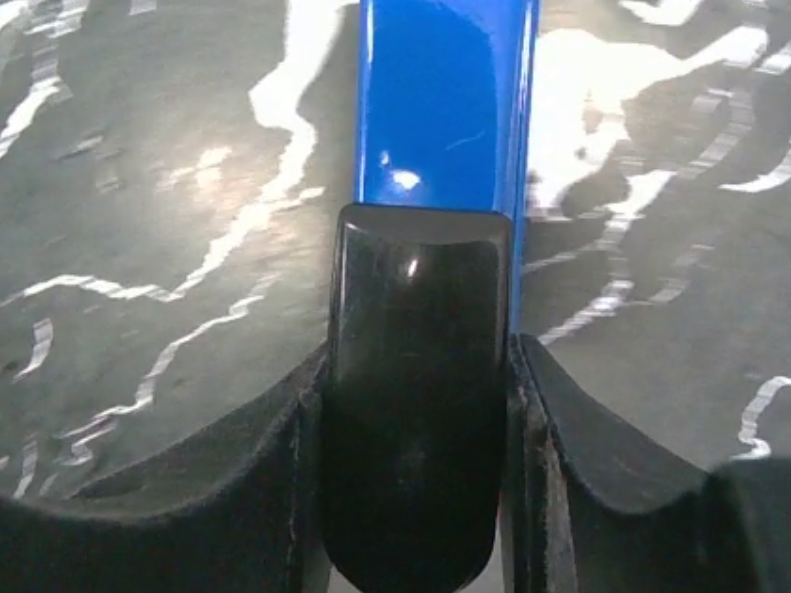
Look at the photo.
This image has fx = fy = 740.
Q: Sideways, where's the blue stapler located at (447, 14) compared to the fingertips (cm)? Use signs: + is left.
A: -0.5
Q: Along the approach direction, how far is the blue stapler located at (447, 14) past the fingertips (cm)?
A: 2.9
